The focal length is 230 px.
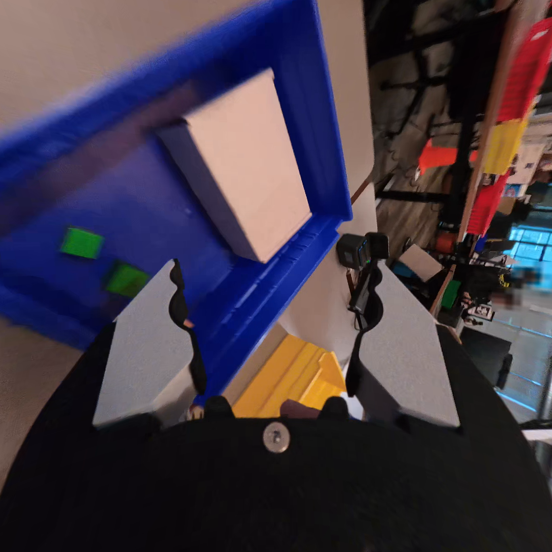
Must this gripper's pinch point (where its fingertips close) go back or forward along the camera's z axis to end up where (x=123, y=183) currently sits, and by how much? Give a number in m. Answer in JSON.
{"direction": "forward", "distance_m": 0.049}

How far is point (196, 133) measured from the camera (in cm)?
18.2

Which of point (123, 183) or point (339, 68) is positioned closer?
point (123, 183)

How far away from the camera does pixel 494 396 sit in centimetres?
6.1

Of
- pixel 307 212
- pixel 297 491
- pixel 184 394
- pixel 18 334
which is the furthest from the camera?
pixel 307 212

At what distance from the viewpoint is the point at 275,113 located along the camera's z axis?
22.8 cm

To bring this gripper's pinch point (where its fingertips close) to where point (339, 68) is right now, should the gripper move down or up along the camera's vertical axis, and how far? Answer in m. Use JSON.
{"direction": "up", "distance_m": 0.301}

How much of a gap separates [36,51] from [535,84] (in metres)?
1.771

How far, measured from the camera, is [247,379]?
16.53 inches

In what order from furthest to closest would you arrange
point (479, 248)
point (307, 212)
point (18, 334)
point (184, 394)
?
point (479, 248) > point (307, 212) > point (18, 334) > point (184, 394)

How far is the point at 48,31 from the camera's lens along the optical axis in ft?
0.496

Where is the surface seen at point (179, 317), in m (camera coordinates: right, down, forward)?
(-0.042, 0.018, 0.100)

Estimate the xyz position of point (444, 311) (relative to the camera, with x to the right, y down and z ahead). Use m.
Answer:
(2.125, 0.447, 2.918)

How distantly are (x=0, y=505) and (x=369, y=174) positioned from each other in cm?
60.8

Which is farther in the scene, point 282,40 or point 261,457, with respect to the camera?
point 282,40

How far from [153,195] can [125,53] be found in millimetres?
105

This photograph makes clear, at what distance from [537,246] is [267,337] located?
7.197 meters

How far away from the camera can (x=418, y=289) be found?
325.0cm

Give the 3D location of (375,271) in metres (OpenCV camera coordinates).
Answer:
(0.051, -0.002, 0.117)

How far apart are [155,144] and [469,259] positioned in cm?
410.2

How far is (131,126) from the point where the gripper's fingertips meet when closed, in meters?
0.169

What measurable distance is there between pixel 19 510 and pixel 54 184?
206 millimetres

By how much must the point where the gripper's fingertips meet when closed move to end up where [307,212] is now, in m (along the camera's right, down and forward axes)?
(0.041, -0.070, 0.154)

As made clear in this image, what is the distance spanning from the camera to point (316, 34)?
181mm

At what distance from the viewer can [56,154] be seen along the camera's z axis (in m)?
0.163

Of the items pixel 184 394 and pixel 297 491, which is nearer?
pixel 297 491

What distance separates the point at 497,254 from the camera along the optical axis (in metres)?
4.010
